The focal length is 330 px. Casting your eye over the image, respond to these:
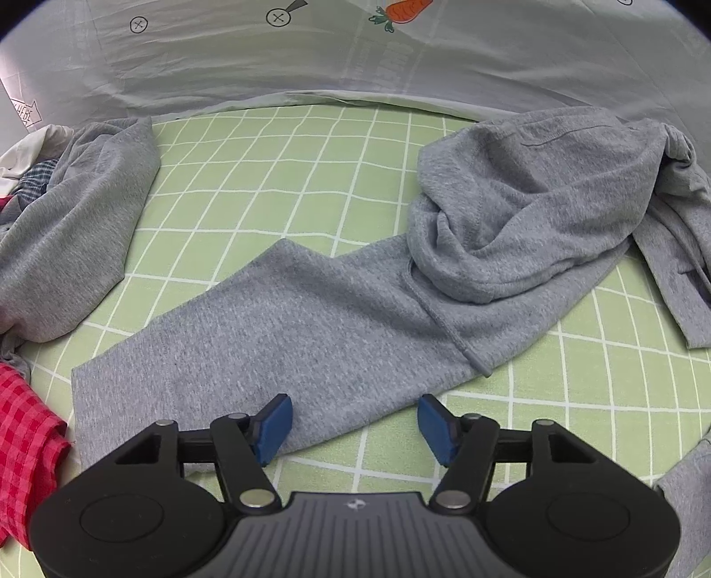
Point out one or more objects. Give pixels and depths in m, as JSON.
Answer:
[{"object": "white grid", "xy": [267, 178], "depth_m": 0.259}]

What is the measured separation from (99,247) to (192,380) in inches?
5.53

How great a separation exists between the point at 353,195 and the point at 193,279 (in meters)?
0.13

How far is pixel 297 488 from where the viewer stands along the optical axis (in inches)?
5.63

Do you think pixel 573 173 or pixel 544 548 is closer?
pixel 544 548

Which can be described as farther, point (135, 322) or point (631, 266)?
point (631, 266)

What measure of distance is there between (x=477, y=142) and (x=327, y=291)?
15.1 cm

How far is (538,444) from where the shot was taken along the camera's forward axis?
0.08m

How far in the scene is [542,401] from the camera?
0.16m

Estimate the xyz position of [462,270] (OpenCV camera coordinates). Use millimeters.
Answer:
(59, -27, 175)

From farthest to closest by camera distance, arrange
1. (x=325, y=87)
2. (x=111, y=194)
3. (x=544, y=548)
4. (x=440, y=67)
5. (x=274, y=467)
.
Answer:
(x=325, y=87) → (x=440, y=67) → (x=111, y=194) → (x=274, y=467) → (x=544, y=548)

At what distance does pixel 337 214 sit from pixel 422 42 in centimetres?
25.6

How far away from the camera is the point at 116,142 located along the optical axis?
9.45 inches

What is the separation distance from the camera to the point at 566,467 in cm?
6.1

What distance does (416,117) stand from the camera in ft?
1.04

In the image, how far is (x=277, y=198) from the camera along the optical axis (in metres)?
0.24

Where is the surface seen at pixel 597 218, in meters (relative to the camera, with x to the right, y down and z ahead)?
(0.189, -0.078, 0.197)

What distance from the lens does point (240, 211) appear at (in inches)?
9.36
